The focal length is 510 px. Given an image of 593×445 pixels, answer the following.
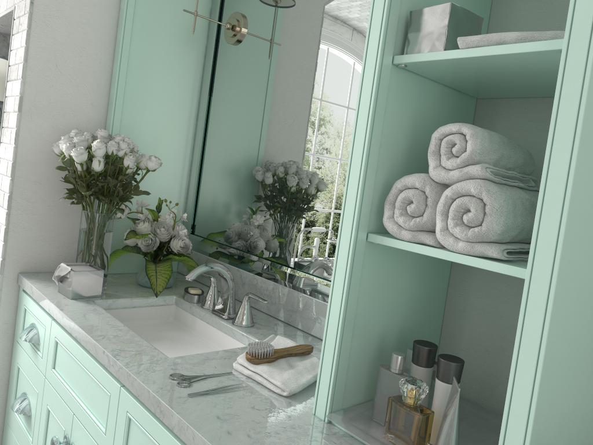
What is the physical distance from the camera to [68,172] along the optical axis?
2.12m

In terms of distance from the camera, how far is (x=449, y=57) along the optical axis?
107cm

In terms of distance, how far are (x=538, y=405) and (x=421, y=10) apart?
833mm

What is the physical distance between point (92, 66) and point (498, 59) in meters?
1.80

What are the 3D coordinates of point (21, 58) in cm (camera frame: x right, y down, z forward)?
(-112, -58, 209)

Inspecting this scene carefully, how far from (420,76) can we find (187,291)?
133 centimetres

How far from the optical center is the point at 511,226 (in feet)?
3.33

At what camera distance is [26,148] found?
2.11 metres

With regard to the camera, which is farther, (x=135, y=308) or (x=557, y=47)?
(x=135, y=308)

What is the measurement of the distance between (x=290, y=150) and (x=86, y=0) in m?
1.11

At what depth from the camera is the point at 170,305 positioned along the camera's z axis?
2132mm

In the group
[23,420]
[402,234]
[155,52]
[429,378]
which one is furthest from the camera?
[155,52]

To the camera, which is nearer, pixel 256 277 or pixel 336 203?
pixel 336 203

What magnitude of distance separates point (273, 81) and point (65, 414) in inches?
56.6

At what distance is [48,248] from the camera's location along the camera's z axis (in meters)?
2.22

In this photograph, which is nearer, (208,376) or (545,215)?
(545,215)

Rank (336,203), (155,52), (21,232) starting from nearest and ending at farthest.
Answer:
(336,203) < (21,232) < (155,52)

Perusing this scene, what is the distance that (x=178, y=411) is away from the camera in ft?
3.80

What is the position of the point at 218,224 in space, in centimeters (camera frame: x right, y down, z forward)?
(-36, 11, 237)

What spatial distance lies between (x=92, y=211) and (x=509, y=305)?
61.5 inches

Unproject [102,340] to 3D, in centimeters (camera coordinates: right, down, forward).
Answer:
(-58, 41, 153)

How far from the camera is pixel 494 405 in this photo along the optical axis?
1.36 meters

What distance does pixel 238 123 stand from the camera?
7.57 feet
